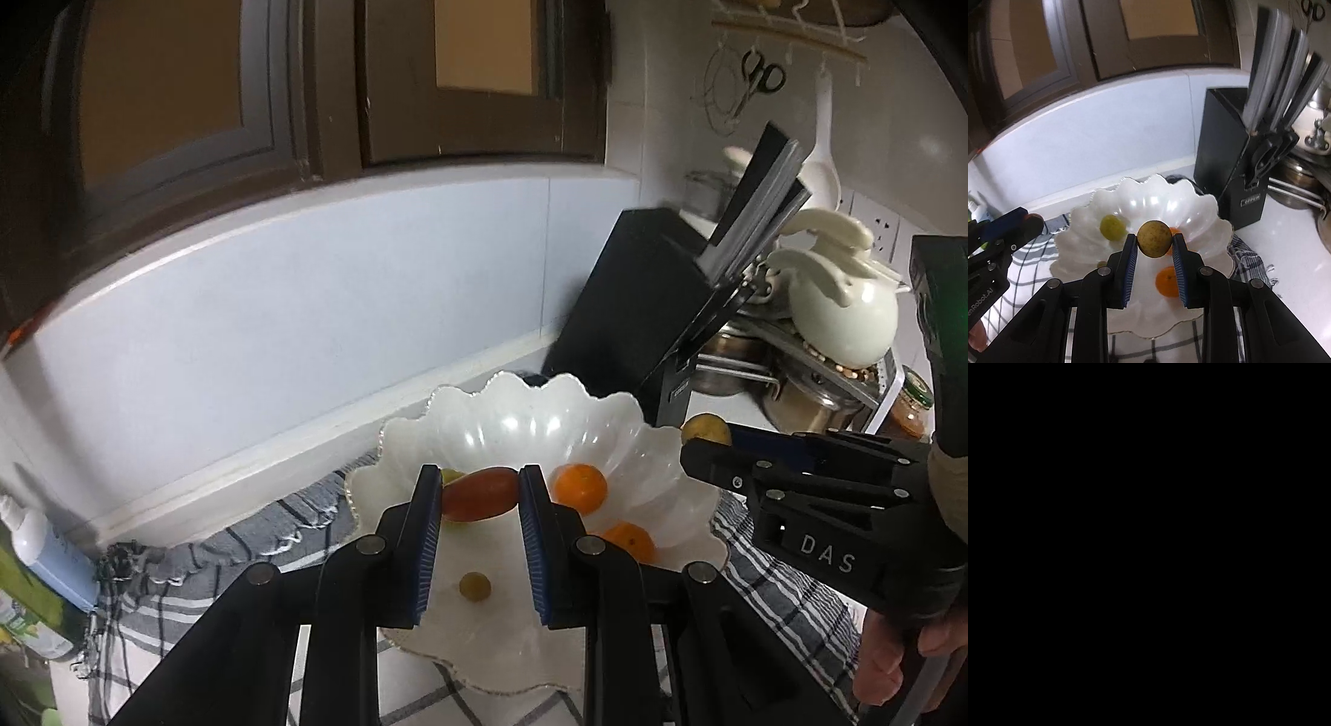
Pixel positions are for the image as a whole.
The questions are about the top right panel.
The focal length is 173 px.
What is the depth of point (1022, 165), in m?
0.306
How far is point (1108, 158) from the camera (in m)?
0.357
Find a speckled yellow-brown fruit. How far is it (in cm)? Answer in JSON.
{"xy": [1154, 239], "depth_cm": 11.3}
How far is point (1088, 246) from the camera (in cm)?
29.3
